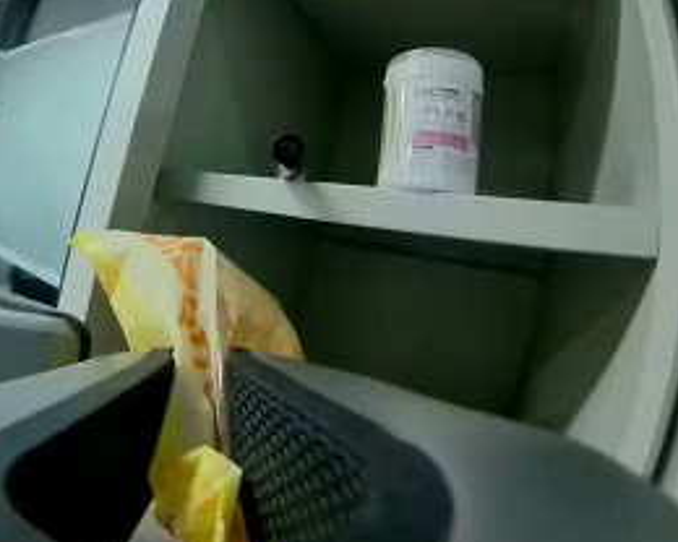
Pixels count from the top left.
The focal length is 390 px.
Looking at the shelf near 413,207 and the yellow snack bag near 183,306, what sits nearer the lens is the yellow snack bag.
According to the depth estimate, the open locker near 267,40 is 13.8 in from the camera.
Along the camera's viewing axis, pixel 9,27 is 69.8 in out.
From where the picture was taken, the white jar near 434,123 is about 7.8 in away.
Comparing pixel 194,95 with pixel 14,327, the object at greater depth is pixel 194,95.
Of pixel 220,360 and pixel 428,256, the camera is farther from pixel 428,256.
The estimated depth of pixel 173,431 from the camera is 4.4 in.
